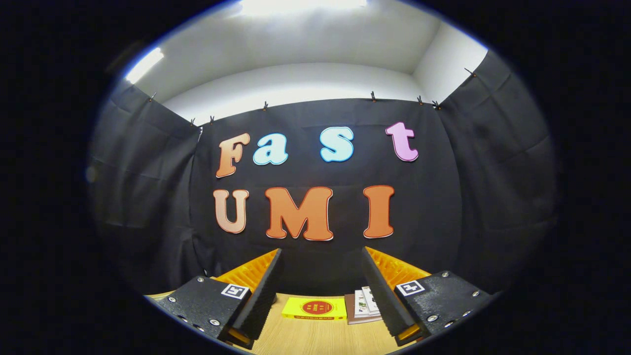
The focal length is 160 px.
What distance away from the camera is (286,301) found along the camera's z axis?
554mm

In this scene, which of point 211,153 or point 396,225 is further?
point 211,153

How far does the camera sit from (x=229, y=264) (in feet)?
2.666

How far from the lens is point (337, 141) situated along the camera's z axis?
2.866ft

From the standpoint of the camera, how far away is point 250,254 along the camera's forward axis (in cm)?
81.0

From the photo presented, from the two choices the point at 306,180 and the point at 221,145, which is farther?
the point at 221,145

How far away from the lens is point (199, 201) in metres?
0.928

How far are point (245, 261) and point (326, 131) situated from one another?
102.7 cm

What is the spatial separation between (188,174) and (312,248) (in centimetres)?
111.2

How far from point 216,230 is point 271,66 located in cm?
213.3

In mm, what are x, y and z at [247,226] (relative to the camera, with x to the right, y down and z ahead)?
(-433, 285, 848)

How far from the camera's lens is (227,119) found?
107.9 cm

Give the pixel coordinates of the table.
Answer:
[315, 335]

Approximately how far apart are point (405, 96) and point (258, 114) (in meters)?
1.392

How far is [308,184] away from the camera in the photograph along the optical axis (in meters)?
0.842

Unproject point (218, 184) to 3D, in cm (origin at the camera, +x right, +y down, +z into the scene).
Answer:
(-70.4, 0.5, 94.7)

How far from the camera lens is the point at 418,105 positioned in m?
0.867

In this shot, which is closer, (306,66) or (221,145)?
(221,145)
